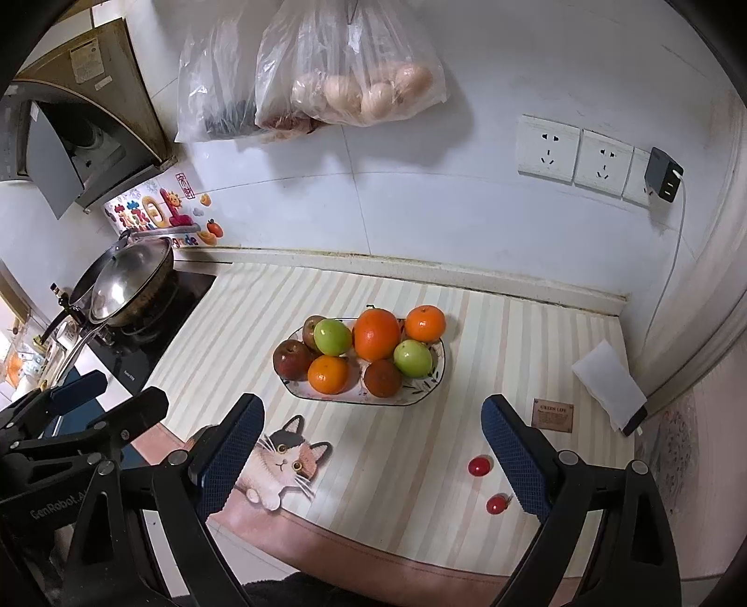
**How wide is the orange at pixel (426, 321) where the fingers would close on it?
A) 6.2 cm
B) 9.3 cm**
A

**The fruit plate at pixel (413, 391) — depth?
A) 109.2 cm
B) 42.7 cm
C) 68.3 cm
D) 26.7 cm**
B

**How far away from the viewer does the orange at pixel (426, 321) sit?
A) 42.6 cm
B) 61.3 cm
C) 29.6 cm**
A

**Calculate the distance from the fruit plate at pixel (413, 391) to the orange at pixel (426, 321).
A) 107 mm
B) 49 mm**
A

